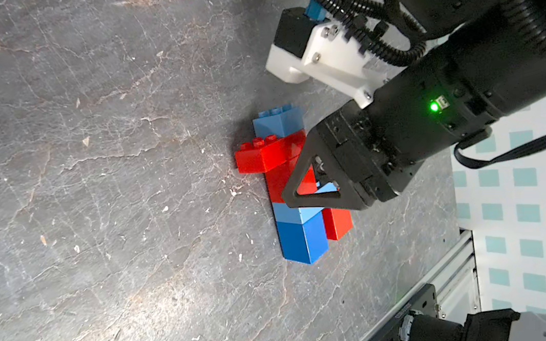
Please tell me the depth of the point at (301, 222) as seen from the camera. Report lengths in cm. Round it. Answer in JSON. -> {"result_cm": 33}
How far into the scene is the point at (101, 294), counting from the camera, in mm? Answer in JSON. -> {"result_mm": 209}
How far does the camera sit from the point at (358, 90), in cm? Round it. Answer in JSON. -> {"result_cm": 27}
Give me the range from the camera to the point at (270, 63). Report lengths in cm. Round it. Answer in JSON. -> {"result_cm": 29}
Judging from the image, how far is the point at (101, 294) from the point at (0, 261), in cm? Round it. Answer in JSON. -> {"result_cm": 7}
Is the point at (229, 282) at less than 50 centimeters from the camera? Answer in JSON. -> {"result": true}
